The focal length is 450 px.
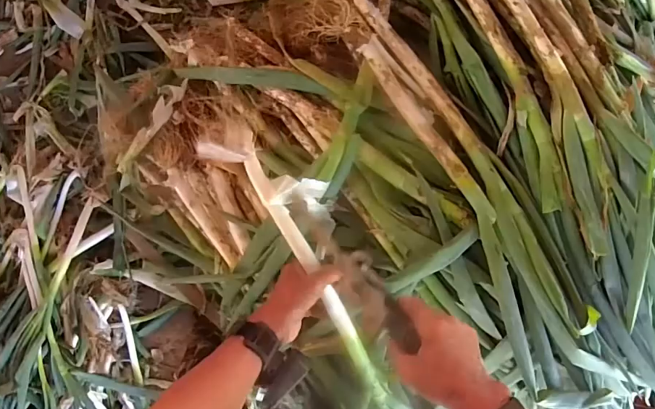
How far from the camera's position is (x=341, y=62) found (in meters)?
0.66

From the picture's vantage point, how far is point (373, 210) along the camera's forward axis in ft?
2.09

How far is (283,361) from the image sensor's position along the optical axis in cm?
47.4

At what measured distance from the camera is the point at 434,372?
0.42 m

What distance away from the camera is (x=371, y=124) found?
0.64 m

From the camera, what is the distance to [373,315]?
45.6 centimetres

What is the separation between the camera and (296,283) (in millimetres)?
521

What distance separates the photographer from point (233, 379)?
0.41 meters
